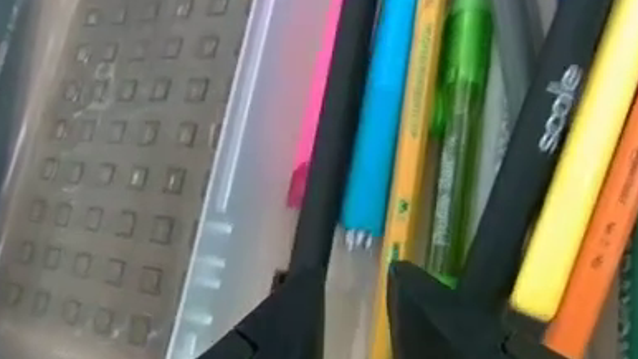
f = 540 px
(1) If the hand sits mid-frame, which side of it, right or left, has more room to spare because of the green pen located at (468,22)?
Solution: left
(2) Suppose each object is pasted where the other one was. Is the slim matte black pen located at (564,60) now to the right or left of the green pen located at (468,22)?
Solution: left
